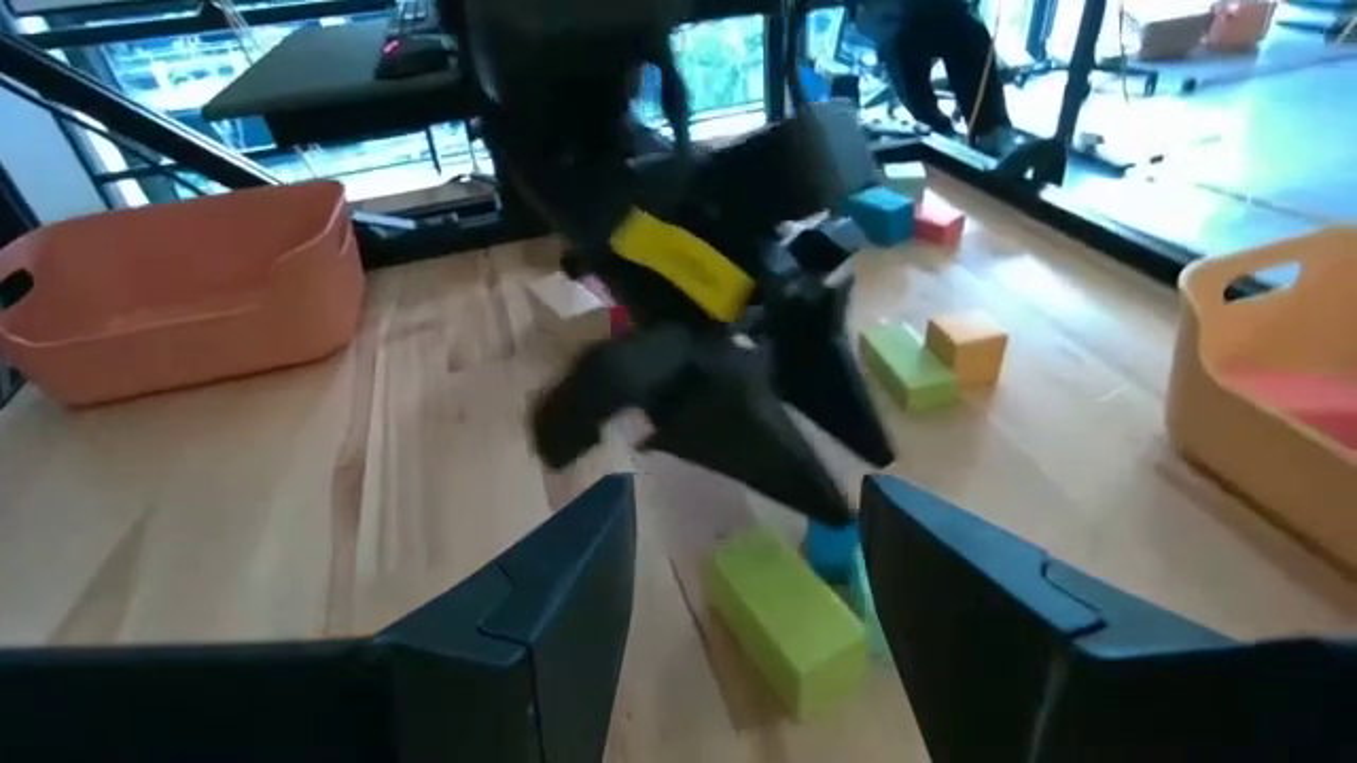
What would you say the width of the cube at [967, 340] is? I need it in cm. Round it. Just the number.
4
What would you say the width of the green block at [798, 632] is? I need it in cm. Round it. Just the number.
4
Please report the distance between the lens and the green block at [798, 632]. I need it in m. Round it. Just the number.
0.22
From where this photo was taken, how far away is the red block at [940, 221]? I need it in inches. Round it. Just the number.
20
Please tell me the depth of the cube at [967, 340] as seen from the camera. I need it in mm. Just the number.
354
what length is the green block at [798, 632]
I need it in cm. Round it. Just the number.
6
